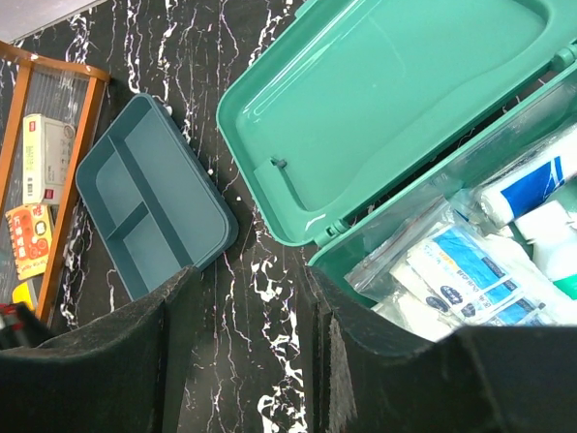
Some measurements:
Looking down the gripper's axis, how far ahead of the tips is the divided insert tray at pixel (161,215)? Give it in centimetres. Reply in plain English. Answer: The approach depth from the fingertips to the divided insert tray at pixel (161,215) is about 21.0 centimetres.
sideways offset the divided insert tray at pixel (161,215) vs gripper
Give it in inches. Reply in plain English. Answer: Measured left/right from the fingertips, the divided insert tray at pixel (161,215) sits 4.4 inches left.
